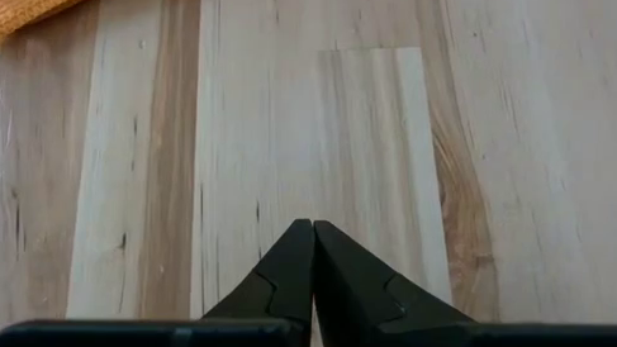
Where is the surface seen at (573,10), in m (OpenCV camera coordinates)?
(0.105, -0.065, 0.169)

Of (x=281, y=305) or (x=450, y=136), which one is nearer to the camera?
(x=281, y=305)

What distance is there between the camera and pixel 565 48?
0.165 metres

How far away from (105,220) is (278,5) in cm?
11.1

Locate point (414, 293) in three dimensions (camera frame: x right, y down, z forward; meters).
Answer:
(0.017, 0.019, 0.067)

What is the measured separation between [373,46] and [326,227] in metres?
0.095

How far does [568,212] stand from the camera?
0.491ft

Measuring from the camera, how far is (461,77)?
0.163 m

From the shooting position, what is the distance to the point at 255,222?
14.9 cm

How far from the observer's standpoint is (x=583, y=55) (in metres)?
0.164

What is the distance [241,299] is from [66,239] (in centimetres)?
11.6

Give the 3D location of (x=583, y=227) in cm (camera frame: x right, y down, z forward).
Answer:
(9.5, 1.9, 14.8)

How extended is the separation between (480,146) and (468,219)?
0.028 meters

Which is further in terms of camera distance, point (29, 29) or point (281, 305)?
point (29, 29)

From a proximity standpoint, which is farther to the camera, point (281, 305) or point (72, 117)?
point (72, 117)

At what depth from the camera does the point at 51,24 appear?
170 millimetres

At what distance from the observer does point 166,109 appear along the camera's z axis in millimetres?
160

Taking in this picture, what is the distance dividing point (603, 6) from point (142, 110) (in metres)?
0.189

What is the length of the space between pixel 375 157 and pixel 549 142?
0.209 feet

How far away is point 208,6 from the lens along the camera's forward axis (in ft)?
0.565

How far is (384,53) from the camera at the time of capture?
6.52 inches
